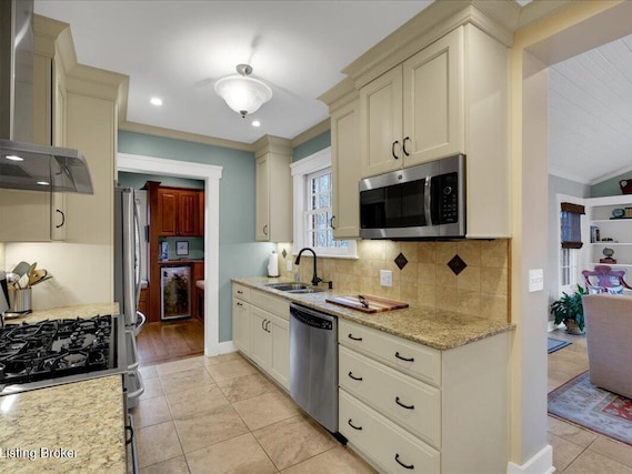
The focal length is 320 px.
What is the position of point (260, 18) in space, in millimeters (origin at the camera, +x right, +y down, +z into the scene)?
(-315, -1234, 1815)

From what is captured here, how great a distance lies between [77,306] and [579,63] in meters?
4.26

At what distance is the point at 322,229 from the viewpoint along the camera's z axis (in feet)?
11.8

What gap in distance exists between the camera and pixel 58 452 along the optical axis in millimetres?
731

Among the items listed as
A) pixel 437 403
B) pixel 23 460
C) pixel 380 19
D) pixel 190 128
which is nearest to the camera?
pixel 23 460

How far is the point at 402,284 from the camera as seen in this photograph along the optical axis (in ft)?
8.17

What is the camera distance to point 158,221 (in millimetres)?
5338

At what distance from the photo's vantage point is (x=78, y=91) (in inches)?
89.4

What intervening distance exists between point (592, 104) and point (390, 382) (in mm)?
3592

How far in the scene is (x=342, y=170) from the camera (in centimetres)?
271

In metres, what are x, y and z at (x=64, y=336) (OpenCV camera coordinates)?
(-1.22, 0.49, 1.54)

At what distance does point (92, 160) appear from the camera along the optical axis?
231cm

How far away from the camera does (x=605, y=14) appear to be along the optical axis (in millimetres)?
1530

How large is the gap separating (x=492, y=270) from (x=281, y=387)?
6.90ft

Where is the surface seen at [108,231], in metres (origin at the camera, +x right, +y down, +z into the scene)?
(-1.56, -0.04, 2.38)

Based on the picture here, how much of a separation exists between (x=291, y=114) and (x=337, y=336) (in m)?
2.16

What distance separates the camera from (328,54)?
7.14 feet

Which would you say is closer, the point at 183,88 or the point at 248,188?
the point at 183,88

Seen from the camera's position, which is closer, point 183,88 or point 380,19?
point 380,19

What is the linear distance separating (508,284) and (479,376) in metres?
0.54

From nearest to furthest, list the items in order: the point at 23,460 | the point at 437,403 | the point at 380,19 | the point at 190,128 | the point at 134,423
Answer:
the point at 23,460 → the point at 437,403 → the point at 380,19 → the point at 134,423 → the point at 190,128

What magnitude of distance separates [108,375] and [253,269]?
9.82ft

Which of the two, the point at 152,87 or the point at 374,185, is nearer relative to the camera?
the point at 374,185
